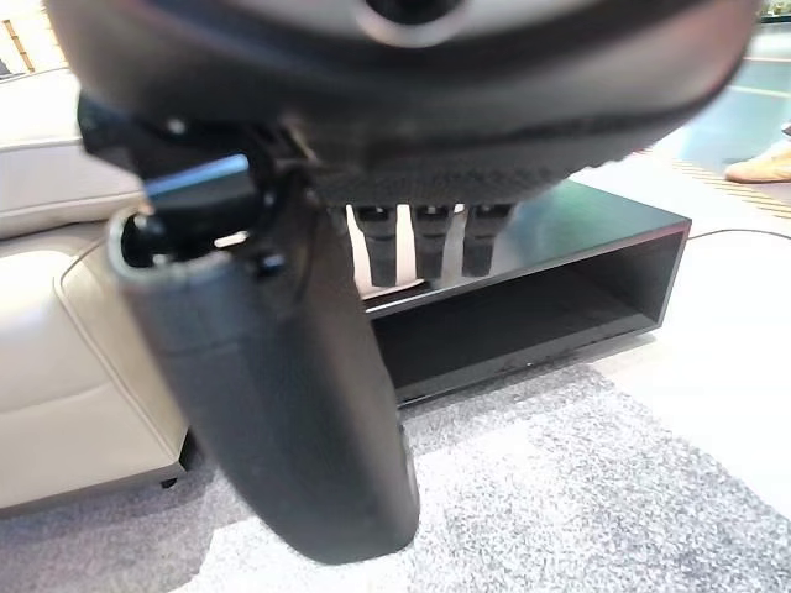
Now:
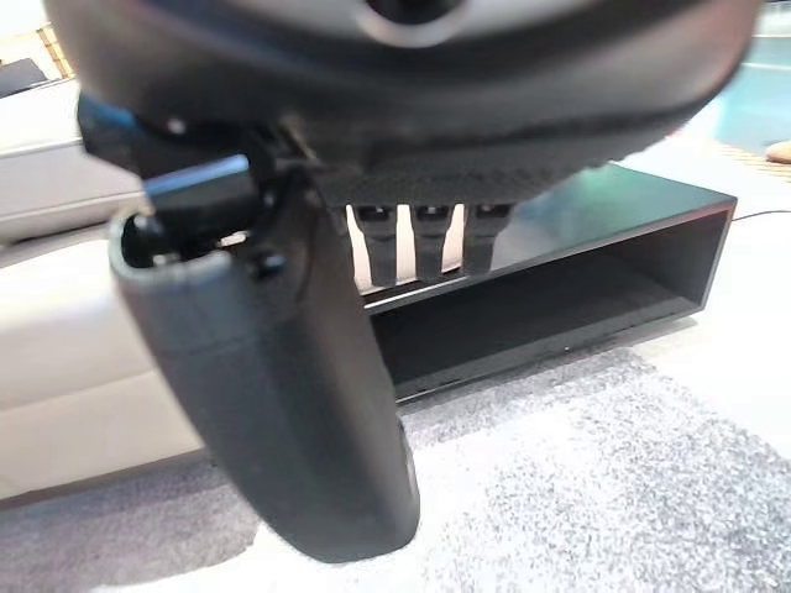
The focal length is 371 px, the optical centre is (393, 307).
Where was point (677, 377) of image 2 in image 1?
[635, 394]
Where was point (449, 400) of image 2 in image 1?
[413, 417]
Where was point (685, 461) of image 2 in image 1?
[639, 480]
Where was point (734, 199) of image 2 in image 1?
[689, 220]
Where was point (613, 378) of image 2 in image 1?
[573, 394]
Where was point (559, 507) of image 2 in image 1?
[516, 529]
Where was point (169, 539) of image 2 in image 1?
[111, 567]
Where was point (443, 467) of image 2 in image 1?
hidden
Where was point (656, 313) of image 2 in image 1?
[616, 329]
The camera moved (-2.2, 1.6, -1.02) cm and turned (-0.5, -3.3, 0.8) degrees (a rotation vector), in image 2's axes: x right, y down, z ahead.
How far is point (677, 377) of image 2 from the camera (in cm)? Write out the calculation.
Match in image 1: (635, 394)
Lens distortion: small
Without the rotation = (635, 394) rotated by (0.5, 3.3, -0.8) degrees = (667, 390)
Disparity in y = 390 - 377 = 13 px
Pixels from centre = 390 - 307 = 83 px
Depth = (focal length * move down - pixels from centre * move ahead) / disparity = (371 * 1.6 - 83 * (-1.02)) / 13 = (593.6 - (-84.66)) / 13 = 678.26 / 13 = 52.2 cm
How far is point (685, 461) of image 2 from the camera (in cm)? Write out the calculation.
Match in image 1: (639, 480)
Lens distortion: small
Without the rotation = (639, 480) rotated by (0.5, 3.3, -0.8) degrees = (672, 479)
Disparity in y = 479 - 461 = 18 px
Pixels from centre = 479 - 307 = 172 px
Depth = (focal length * move down - pixels from centre * move ahead) / disparity = (371 * 1.6 - 172 * (-1.02)) / 18 = (593.6 - (-175.44)) / 18 = 769.04 / 18 = 42.7 cm
